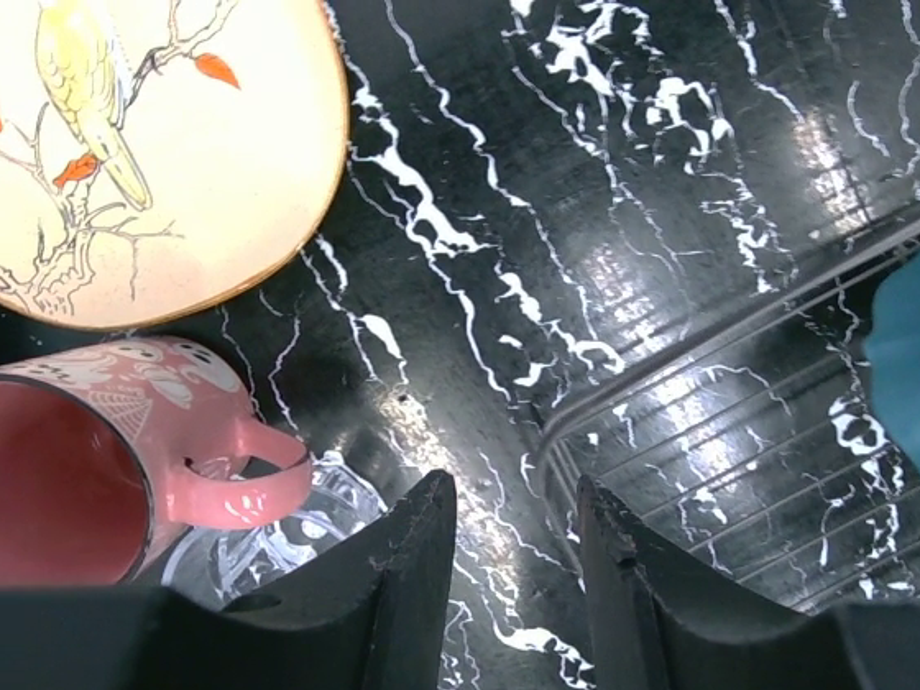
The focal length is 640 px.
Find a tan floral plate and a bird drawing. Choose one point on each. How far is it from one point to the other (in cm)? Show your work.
Tan floral plate: at (174, 130), depth: about 28.3 cm
Bird drawing: at (81, 58), depth: about 27.4 cm
Difference across the image: about 4.5 cm
Depth difference = 28.3 - 27.4 = 0.9 cm
Distance = sqrt(difference across the image^2 + depth difference^2) = sqrt(4.5^2 + 0.9^2) = 4.6 cm
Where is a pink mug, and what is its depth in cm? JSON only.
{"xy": [124, 436], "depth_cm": 20.3}
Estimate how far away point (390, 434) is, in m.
0.33
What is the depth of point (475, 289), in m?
0.32
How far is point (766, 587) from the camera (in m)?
0.37
